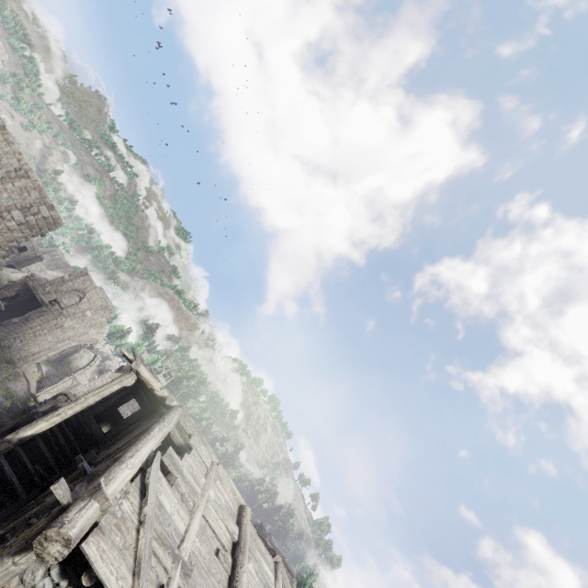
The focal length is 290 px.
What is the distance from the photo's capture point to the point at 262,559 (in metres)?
10.6

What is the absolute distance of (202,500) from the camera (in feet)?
30.1

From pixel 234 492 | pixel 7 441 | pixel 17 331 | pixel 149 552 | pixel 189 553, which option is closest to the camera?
pixel 149 552

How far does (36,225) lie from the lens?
17031 millimetres

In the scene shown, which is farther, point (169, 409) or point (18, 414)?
point (18, 414)

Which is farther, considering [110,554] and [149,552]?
[149,552]

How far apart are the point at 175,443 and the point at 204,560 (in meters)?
7.85

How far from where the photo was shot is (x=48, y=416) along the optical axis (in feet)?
31.5

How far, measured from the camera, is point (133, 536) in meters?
6.31

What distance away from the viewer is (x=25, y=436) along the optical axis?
9.19m

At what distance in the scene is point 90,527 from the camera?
5680mm

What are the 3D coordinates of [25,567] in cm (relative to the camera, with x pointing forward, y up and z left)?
(514, -478, 470)

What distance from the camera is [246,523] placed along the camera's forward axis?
10.4m

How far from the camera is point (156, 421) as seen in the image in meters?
10.9

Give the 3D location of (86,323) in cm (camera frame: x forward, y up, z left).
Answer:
(3659, -372, 2579)

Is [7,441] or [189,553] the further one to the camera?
[7,441]

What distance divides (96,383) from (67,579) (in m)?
36.2

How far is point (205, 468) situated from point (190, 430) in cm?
145

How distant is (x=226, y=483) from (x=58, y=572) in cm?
640

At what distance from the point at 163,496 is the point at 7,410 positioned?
28.6 meters

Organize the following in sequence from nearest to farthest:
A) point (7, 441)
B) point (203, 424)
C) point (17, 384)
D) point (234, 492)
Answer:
point (7, 441) < point (234, 492) < point (17, 384) < point (203, 424)

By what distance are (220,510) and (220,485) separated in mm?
1083

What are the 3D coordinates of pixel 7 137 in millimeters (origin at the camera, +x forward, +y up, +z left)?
(16531, 8808, 16092)
